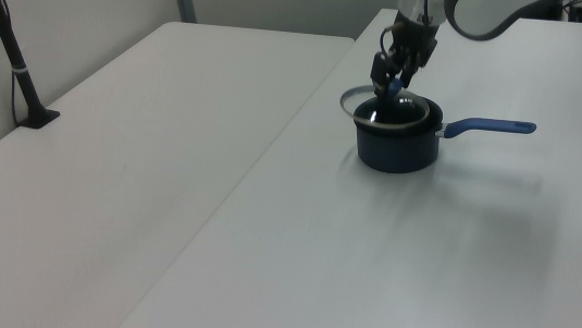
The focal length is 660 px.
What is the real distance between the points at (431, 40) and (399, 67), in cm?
7.2
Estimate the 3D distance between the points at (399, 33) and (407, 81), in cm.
14.3
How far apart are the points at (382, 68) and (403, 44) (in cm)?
5.3
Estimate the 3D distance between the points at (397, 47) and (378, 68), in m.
0.05
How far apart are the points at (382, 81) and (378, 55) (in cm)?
5.0
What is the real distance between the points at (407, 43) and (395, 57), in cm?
3.5
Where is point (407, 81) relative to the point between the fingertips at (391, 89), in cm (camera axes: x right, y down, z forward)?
3.1, -1.7, 0.3
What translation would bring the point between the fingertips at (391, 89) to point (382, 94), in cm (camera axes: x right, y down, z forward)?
-1.8, 1.2, -3.1
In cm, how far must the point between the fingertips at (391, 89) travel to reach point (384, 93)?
3.9
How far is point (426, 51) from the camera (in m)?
1.20
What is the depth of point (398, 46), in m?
1.12
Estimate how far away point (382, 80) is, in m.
1.16
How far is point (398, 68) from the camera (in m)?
1.16
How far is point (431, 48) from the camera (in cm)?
119.9
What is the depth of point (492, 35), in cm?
95.8
